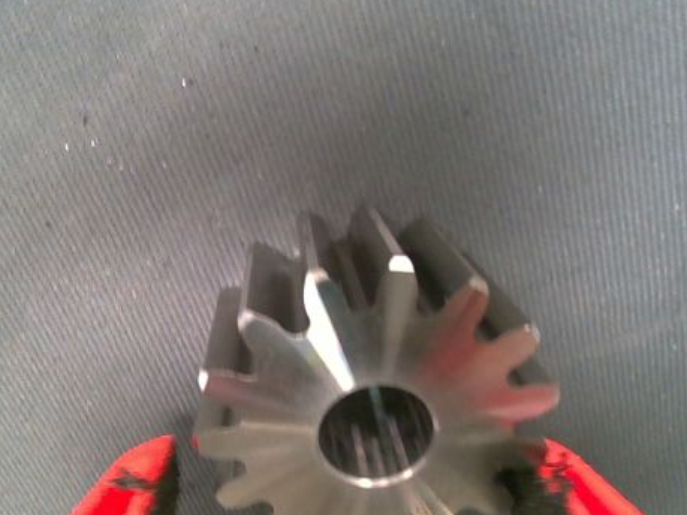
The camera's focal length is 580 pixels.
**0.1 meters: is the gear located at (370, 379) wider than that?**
No

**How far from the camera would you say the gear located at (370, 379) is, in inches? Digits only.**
2.9

